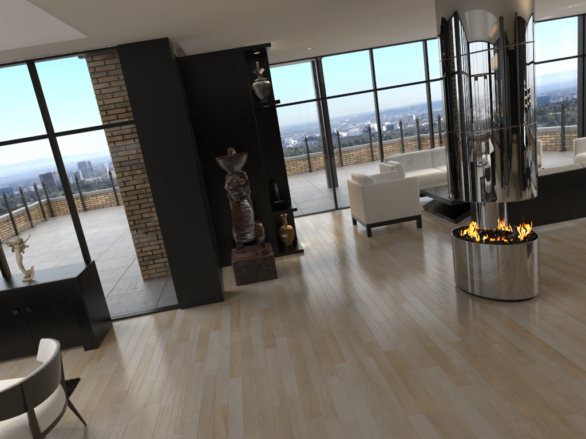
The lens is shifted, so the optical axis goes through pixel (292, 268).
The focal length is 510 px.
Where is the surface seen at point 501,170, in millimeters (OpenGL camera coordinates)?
(1671, 782, -4057)

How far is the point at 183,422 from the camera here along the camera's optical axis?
340 cm

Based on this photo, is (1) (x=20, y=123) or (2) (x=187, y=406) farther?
(1) (x=20, y=123)

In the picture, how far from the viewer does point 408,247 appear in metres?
6.46

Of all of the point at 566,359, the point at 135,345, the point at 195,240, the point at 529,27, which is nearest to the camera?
the point at 566,359

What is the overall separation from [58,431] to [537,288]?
3.96 m

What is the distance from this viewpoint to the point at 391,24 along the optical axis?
6442 millimetres

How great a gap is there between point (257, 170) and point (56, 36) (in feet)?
9.65

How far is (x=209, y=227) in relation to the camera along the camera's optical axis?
5.45 meters

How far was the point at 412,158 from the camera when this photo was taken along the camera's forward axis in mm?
9166

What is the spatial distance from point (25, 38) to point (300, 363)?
3.53 m

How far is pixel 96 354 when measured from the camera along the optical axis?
15.6 ft

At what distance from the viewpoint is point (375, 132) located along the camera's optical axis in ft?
30.6

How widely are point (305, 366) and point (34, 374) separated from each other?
73.6 inches

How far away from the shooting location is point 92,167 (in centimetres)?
518

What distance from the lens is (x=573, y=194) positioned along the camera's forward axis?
5785 millimetres

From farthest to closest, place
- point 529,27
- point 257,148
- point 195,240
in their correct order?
1. point 257,148
2. point 195,240
3. point 529,27

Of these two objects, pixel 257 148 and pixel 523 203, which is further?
pixel 257 148

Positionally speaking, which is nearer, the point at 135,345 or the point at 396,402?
the point at 396,402

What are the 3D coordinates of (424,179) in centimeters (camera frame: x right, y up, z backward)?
(225, 152, -866)

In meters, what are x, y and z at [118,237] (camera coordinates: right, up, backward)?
(-1.86, 0.32, -5.40)

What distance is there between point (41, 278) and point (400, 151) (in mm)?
6809

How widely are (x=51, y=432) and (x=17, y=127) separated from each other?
311cm
